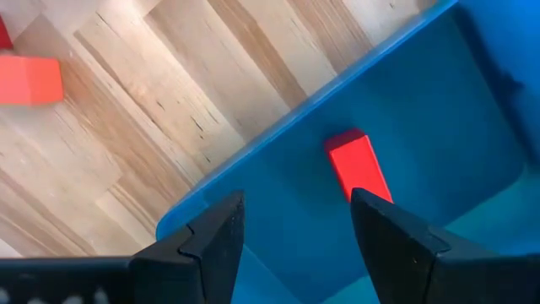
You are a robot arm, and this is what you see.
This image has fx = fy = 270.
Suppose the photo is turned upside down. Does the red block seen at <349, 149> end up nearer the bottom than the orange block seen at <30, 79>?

no

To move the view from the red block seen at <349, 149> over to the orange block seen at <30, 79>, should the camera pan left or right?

left

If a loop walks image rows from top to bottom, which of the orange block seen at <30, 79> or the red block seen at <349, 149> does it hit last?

the red block

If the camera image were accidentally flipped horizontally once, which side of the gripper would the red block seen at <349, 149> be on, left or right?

left

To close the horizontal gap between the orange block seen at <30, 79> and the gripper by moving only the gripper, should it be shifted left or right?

left

